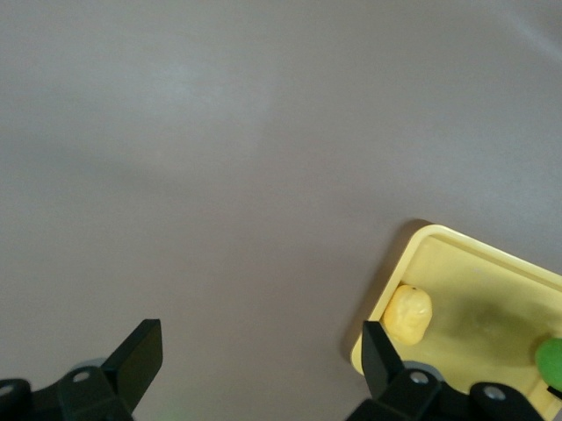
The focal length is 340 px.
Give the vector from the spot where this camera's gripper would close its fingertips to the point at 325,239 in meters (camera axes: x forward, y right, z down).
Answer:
(0.351, 0.073, -0.023)

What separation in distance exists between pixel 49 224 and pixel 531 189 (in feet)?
2.404

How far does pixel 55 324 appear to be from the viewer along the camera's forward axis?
580 mm

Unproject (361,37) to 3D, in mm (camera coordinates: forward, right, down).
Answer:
(456, 105, -239)

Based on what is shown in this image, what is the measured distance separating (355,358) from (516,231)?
30.6 cm

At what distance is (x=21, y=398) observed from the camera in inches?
3.80

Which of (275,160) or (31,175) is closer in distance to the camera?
(275,160)

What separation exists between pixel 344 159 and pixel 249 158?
0.452 feet

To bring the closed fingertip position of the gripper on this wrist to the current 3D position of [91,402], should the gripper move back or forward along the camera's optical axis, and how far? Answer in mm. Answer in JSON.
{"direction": "back", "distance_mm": 75}

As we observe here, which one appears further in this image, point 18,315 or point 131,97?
point 18,315

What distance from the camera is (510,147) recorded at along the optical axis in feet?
1.536

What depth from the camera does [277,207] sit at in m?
0.511

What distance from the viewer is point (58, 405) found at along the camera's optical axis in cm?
9.7

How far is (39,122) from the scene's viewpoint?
1.678 feet

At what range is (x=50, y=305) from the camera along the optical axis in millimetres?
574

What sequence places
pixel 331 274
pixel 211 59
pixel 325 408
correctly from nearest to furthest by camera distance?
pixel 211 59 < pixel 331 274 < pixel 325 408

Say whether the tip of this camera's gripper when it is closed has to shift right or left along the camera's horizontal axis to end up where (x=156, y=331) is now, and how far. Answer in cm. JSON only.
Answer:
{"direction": "left", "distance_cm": 4.5}

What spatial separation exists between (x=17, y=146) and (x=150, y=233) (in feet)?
0.802

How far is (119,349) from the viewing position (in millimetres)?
122

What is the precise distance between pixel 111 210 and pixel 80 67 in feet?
0.701

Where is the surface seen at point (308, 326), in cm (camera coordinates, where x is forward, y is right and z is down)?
(54.5, 4.0, 18.1)

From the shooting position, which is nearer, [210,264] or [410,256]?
[410,256]

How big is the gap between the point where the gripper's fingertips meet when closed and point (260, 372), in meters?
0.452

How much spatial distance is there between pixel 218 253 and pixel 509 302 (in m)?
0.451

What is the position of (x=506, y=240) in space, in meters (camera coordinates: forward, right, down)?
(0.494, 0.326, 0.039)

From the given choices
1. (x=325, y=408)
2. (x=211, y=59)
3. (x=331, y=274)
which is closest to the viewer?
(x=211, y=59)

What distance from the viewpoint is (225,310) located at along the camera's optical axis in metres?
0.550
